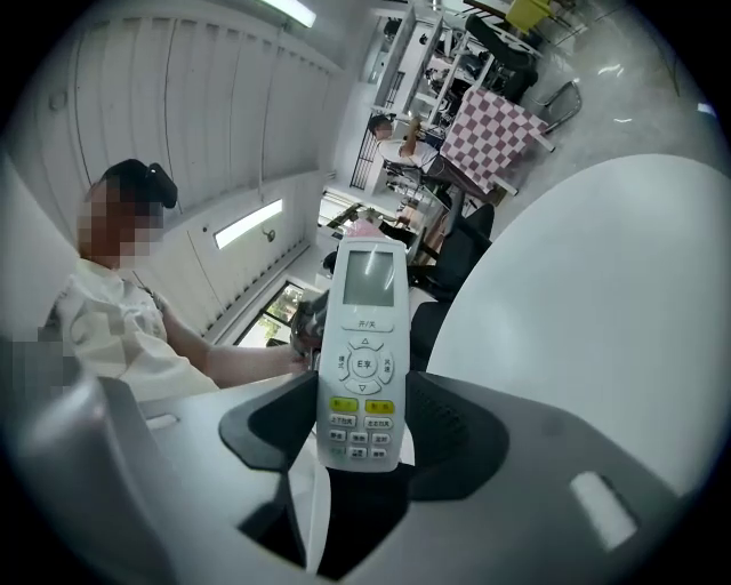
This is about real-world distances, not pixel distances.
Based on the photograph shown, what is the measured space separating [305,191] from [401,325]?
4054mm

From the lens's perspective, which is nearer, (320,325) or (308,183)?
(320,325)

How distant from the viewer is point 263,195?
2.26 meters

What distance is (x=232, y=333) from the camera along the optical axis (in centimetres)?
256.0

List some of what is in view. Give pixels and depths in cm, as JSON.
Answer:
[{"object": "remote", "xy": [366, 344], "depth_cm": 9.8}]

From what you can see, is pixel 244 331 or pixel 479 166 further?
pixel 244 331

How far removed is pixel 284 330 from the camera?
10.555 ft

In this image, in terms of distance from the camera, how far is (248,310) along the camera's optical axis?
2859mm

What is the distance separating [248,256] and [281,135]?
205.6 centimetres

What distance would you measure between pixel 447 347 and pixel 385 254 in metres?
0.29

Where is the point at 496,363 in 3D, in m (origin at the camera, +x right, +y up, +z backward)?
(0.176, -0.102, -0.186)

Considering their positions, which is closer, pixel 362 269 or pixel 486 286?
pixel 362 269

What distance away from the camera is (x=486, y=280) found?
0.922 feet

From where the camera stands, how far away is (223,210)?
171.4cm

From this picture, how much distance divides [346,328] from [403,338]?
3.5 centimetres

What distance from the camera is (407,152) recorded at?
128.6 centimetres

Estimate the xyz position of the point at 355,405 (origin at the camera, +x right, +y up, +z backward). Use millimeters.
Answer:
(-5, -66, -86)

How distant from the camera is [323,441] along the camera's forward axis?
0.08m
